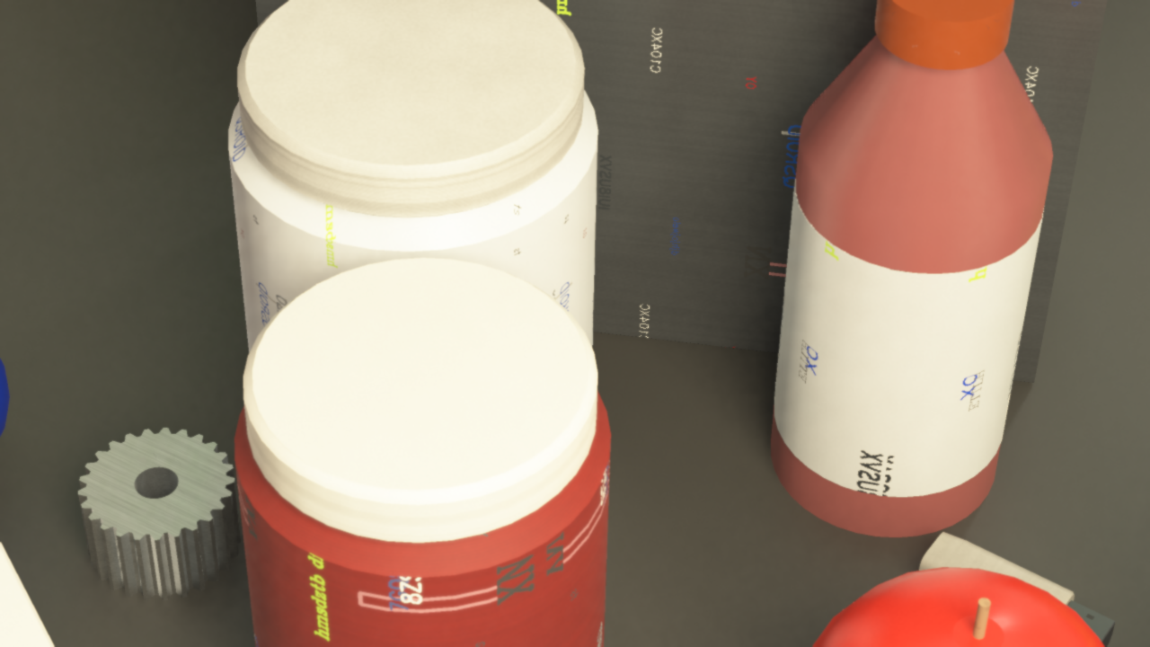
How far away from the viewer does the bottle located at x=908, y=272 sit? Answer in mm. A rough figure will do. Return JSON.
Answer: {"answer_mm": 580}
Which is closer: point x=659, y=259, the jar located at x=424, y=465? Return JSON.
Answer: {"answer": "jar located at x=424, y=465"}
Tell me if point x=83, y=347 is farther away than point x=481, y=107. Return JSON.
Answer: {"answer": true}
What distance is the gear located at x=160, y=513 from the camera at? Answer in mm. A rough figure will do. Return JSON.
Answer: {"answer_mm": 612}
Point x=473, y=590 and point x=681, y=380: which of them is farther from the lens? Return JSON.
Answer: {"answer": "point x=681, y=380"}
